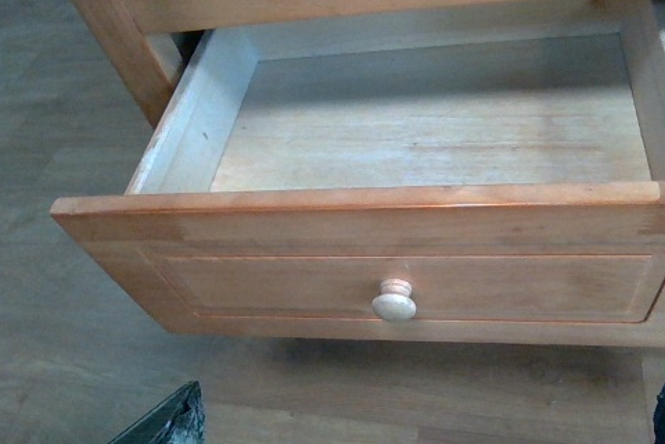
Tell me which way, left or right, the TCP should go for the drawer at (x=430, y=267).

Right

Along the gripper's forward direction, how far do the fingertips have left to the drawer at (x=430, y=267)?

7.1 in

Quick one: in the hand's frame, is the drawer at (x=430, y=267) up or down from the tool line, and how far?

Down: 3.0 in

